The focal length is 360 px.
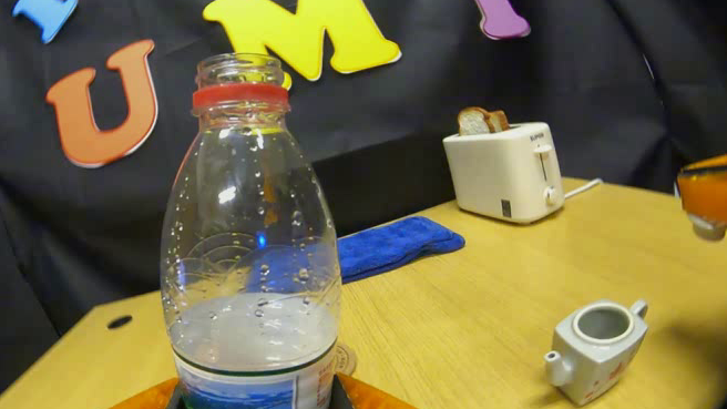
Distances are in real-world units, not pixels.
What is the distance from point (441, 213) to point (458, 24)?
43.9cm

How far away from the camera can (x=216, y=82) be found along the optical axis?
0.321 ft

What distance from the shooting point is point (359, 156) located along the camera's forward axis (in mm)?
643

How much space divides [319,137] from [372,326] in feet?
1.318

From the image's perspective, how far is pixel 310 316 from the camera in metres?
0.100

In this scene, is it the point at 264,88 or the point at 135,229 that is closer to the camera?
the point at 264,88

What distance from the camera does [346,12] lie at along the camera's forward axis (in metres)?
0.602

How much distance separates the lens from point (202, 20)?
0.581 m

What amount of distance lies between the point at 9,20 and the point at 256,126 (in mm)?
1144

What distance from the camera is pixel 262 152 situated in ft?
0.324

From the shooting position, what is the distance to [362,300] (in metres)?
0.411

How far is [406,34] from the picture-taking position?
62.3 centimetres

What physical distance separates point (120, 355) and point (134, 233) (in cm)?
34.7

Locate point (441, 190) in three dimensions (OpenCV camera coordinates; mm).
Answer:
(160, -34, 707)

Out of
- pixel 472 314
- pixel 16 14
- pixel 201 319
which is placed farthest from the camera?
pixel 16 14

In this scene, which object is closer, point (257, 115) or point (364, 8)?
point (257, 115)

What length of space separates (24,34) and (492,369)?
1.204 meters

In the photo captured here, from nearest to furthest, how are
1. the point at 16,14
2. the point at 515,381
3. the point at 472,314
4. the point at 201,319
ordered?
the point at 201,319 < the point at 515,381 < the point at 472,314 < the point at 16,14

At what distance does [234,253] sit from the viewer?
0.294 ft

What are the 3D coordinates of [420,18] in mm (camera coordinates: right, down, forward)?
(143, -420, 621)

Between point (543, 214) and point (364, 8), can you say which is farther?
point (364, 8)

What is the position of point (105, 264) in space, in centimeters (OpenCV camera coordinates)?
(-55.7, 14.3, 61.4)

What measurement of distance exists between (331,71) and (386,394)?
24.35 inches
